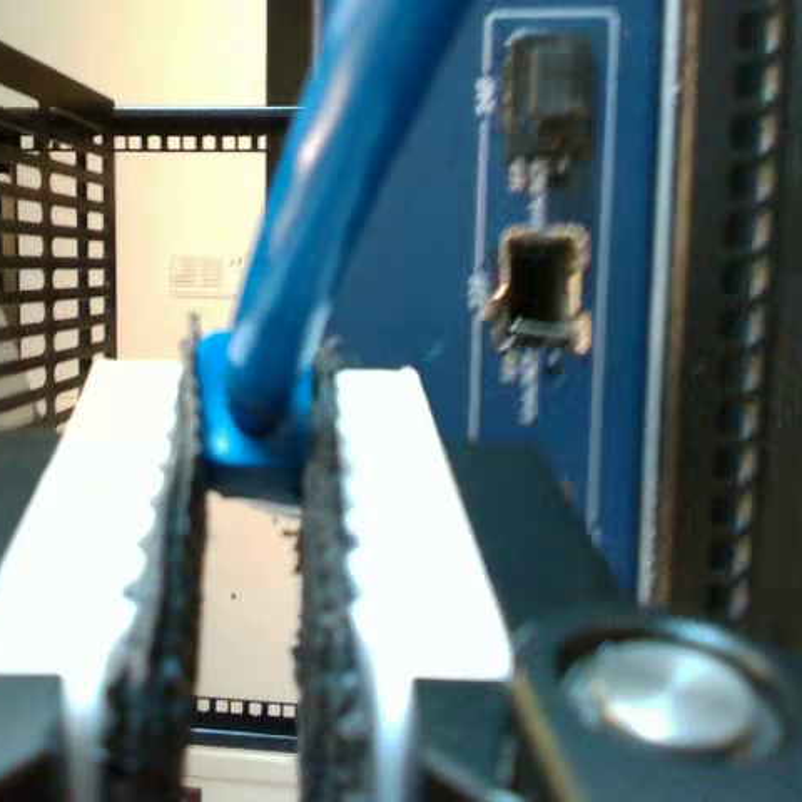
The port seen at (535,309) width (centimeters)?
1.1 centimeters.
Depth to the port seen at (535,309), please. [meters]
0.135 meters.
